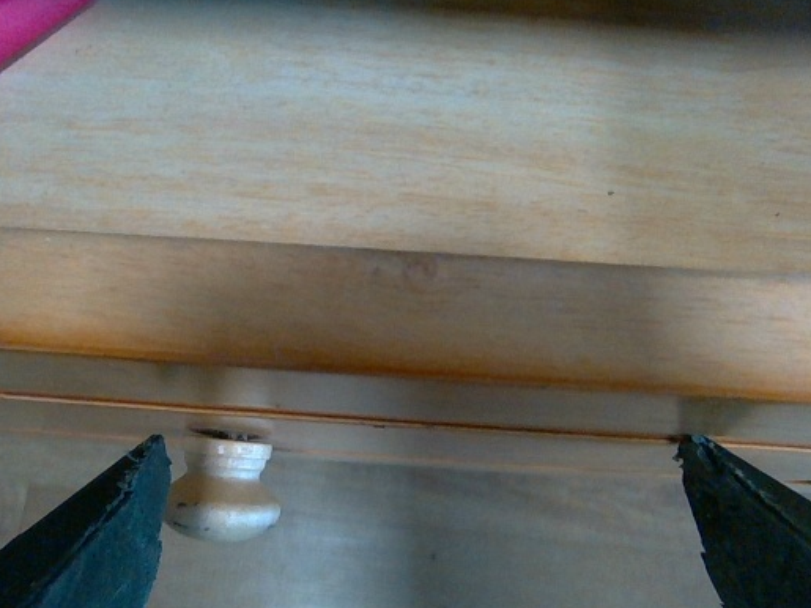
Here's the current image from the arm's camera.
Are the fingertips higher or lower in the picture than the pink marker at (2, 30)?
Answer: In the picture, the fingertips appear lower than the pink marker at (2, 30).
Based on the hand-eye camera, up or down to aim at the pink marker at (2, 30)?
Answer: Up, as the camera sees it.
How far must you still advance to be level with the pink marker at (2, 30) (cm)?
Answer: About 11.6 cm along the axis.
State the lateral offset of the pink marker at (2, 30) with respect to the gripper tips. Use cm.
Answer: Something like 11.1 cm to the left.
